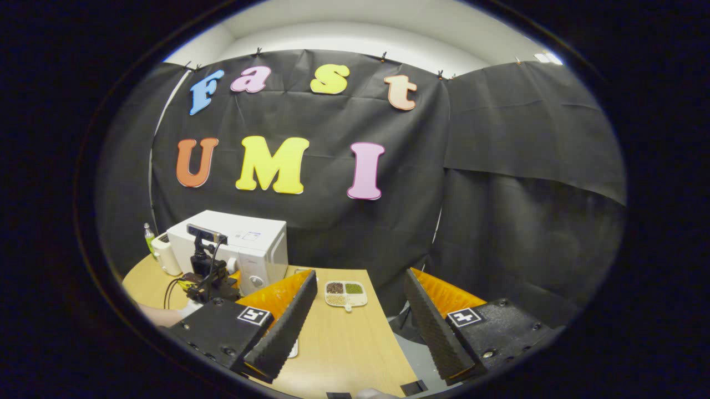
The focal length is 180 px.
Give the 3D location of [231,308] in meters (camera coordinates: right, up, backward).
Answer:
(-0.067, -0.064, -0.061)

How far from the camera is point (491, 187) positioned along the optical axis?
56.3 cm

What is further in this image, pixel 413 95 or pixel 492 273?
pixel 413 95

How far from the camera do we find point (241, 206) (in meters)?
0.766

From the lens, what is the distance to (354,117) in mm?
766

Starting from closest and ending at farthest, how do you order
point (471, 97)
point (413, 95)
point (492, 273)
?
point (492, 273), point (471, 97), point (413, 95)

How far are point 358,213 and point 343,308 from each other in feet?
1.644

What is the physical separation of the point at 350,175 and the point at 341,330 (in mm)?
713

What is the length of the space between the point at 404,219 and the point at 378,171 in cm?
30.8

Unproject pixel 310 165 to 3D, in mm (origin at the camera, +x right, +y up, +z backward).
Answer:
(-216, 204, -795)

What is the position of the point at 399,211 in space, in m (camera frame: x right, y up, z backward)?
(0.219, -0.041, -0.880)

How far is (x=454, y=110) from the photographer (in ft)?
2.400

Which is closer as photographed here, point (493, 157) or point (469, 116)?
point (493, 157)

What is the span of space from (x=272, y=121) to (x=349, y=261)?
912 millimetres

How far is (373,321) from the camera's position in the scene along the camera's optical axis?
0.457 meters

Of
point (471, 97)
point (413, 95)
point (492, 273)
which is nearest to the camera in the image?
point (492, 273)

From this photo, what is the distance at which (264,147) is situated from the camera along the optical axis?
0.741 metres

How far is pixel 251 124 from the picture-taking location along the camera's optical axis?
0.693 m

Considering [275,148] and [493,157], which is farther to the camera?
[275,148]

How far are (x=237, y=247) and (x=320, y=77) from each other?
940 millimetres

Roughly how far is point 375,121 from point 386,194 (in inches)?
16.46

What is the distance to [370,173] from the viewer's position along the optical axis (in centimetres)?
81.9

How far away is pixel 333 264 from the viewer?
2.947 ft
